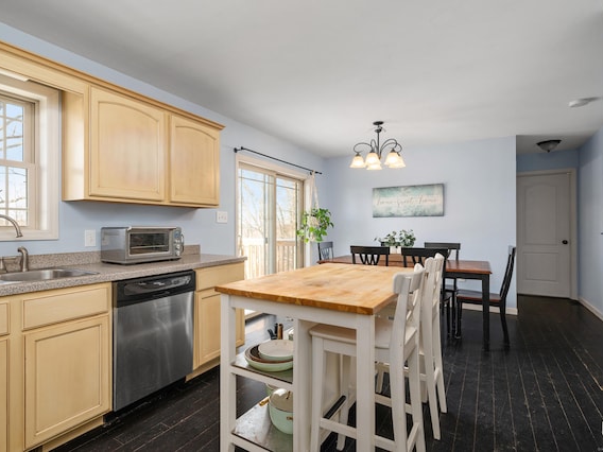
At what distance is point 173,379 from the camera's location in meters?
2.27

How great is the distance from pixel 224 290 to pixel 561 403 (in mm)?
2348

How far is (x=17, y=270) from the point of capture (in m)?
1.98

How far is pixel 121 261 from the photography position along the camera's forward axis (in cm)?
229

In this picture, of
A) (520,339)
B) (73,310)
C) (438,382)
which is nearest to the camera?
(73,310)

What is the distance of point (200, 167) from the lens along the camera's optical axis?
9.65 ft

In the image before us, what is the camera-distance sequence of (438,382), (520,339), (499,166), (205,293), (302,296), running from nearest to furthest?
(302,296), (438,382), (205,293), (520,339), (499,166)

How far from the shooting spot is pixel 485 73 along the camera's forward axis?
266 centimetres

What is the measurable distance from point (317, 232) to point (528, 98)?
119 inches

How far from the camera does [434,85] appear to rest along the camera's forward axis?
2.88 meters

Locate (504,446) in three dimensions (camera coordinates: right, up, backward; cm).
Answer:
(109, -119, -180)

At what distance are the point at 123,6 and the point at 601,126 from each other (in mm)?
5254

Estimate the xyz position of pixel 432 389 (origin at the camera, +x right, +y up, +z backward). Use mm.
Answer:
(730, -916, -1855)

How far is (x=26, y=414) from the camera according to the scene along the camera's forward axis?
157cm

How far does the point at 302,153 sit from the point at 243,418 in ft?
13.2

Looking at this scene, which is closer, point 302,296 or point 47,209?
point 302,296

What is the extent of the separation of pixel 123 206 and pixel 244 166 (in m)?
1.75

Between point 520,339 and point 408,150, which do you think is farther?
point 408,150

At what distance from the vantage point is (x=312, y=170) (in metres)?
5.45

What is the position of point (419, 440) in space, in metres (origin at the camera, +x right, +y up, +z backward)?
(0.58, -1.05, -1.62)

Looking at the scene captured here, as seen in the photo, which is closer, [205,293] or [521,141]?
[205,293]

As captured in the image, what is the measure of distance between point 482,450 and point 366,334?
1.12m

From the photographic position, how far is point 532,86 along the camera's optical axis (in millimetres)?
2921
